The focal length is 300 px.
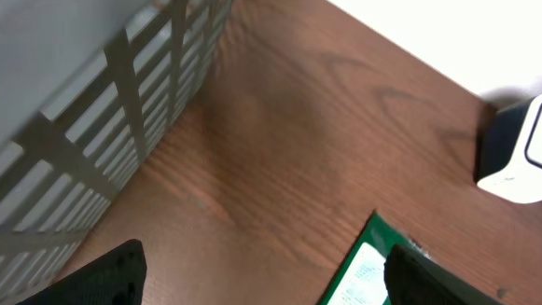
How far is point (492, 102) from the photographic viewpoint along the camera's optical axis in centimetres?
48.5

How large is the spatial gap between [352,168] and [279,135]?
0.332 ft

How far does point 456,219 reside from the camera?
15.95 inches

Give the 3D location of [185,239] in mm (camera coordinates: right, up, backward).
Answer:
(-87, -88, -303)

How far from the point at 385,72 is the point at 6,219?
1.492 ft

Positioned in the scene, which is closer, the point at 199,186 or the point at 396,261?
the point at 396,261

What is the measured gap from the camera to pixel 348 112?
40.7 centimetres

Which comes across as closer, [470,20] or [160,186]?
[160,186]

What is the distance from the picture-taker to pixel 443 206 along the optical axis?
1.329 feet

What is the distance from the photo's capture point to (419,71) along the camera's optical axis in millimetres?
468

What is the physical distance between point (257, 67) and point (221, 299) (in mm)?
272

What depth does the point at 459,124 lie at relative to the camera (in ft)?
1.504

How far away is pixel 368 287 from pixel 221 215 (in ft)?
0.577

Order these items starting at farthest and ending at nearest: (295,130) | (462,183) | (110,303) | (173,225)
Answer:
(462,183)
(295,130)
(173,225)
(110,303)

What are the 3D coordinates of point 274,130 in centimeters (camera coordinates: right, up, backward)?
(0.4, 2.7, -36.9)

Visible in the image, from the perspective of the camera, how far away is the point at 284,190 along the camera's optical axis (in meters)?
0.349

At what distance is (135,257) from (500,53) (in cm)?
50.9

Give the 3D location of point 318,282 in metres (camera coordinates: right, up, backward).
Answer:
(0.051, -0.141, -0.329)

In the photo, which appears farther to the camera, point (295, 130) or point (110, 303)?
point (295, 130)

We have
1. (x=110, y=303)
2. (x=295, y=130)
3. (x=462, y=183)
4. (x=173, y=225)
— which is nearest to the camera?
(x=110, y=303)

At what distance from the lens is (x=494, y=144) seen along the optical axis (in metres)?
0.426

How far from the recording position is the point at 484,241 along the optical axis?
408 mm

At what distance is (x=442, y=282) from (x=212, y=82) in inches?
13.16
